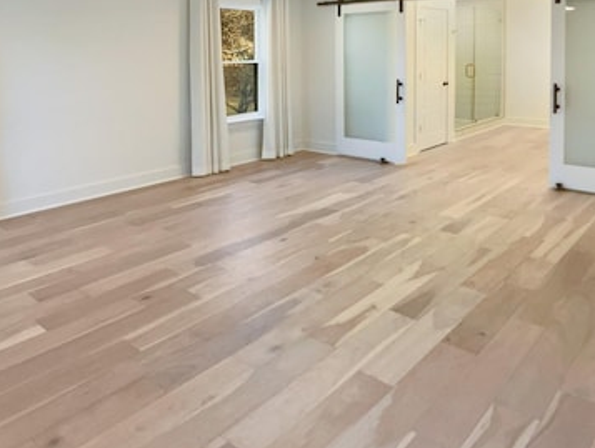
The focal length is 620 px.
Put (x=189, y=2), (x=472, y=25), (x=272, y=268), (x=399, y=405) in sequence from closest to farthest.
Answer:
(x=399, y=405) < (x=272, y=268) < (x=189, y=2) < (x=472, y=25)

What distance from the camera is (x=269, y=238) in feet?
16.3

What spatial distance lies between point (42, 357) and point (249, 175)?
4.53 metres

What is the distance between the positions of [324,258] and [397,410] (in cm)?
202

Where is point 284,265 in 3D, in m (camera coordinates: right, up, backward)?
(-0.09, -0.30, -4.35)

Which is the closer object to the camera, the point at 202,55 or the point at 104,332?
the point at 104,332

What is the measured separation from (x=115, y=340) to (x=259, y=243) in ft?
5.85

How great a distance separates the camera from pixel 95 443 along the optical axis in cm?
237

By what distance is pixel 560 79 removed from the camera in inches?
246

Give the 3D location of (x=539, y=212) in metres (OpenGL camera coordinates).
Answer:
(2.21, 0.10, -5.57)

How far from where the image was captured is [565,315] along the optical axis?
11.1ft

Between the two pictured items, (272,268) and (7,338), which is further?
(272,268)

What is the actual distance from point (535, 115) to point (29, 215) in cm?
913

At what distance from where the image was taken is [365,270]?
4.20m

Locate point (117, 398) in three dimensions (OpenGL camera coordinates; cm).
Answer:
(-79, -77, -269)

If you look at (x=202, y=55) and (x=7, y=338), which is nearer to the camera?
(x=7, y=338)

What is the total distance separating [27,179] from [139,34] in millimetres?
1967

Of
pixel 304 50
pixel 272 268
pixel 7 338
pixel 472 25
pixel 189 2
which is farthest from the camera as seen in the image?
pixel 472 25

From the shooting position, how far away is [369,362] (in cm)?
293

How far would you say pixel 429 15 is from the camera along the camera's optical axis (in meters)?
8.61

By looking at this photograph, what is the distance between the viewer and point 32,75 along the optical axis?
19.2 ft

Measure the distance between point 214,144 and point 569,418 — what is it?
18.9 feet

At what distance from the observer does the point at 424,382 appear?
2.73 meters
